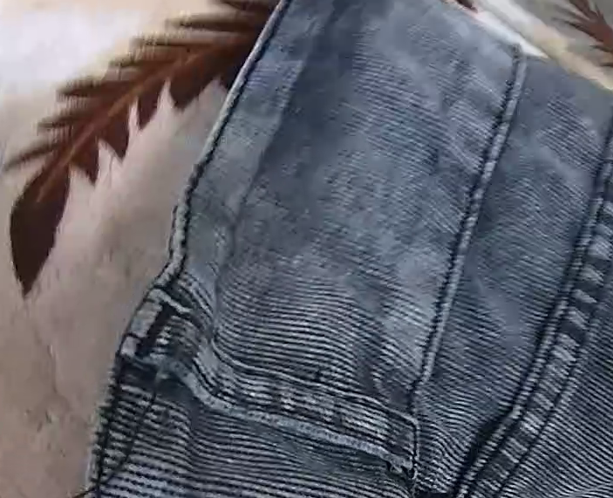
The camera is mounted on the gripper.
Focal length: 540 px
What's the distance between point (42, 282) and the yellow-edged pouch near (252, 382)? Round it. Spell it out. Not in frame
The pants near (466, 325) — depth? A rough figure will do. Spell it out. One hundred thirty-nine millimetres
